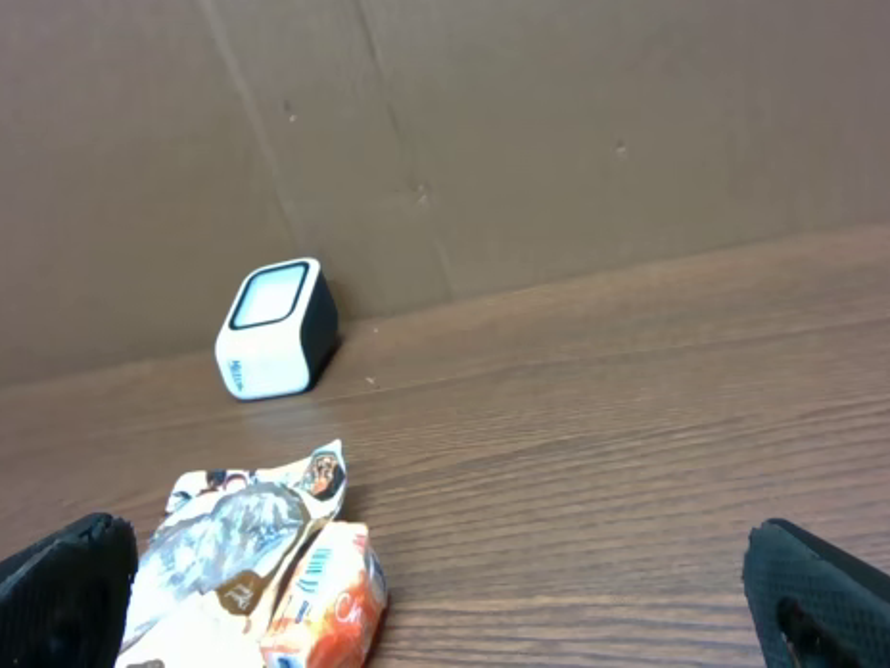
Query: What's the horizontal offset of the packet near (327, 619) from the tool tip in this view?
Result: 56 mm to the left
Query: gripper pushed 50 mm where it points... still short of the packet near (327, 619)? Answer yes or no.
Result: Yes
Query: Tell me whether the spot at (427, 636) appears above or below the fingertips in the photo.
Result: Below
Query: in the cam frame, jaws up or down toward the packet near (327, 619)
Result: Down
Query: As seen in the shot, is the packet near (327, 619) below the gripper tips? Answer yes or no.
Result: Yes
